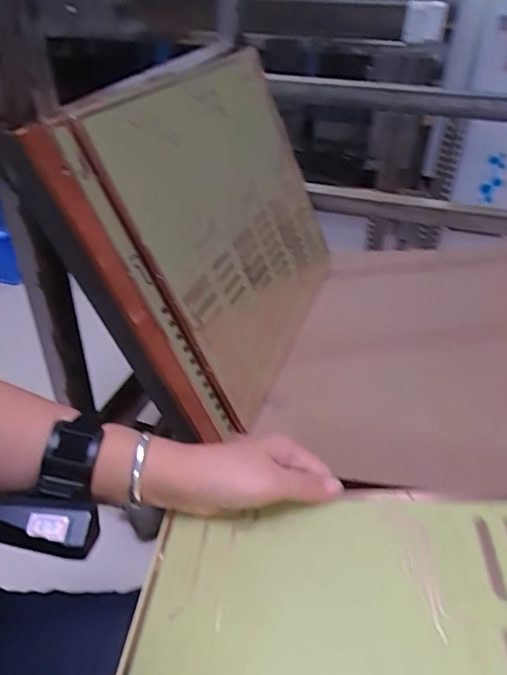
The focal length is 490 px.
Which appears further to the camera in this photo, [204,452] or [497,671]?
[204,452]

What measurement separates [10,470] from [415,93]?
0.858 meters

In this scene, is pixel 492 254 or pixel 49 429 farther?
pixel 492 254

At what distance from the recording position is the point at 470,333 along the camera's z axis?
0.841 m

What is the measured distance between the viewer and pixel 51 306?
1.911 feet

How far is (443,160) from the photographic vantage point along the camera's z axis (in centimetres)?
173.4

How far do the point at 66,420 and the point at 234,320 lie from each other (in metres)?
0.363

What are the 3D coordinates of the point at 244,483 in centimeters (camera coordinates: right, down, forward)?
(-0.6, 10.3, 34.8)

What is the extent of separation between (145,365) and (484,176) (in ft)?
5.153

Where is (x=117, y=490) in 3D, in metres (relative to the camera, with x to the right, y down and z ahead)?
(-0.100, 0.113, 0.362)

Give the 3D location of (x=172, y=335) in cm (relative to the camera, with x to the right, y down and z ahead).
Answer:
(-9.9, -0.2, 60.3)

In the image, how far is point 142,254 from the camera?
0.552m

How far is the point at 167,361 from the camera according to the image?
0.580m

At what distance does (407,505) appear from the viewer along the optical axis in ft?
1.160

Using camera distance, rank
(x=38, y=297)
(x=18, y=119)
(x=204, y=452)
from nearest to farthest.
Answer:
(x=204, y=452) < (x=18, y=119) < (x=38, y=297)

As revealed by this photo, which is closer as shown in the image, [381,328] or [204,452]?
[204,452]

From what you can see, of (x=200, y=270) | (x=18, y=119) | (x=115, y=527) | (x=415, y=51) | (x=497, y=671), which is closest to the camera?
(x=497, y=671)

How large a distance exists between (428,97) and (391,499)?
2.519 feet

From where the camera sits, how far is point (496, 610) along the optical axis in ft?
0.957

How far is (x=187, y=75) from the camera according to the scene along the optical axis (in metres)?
0.678

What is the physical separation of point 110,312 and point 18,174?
0.162 meters

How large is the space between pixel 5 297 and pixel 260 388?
1.075 meters

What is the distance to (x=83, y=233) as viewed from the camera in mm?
502
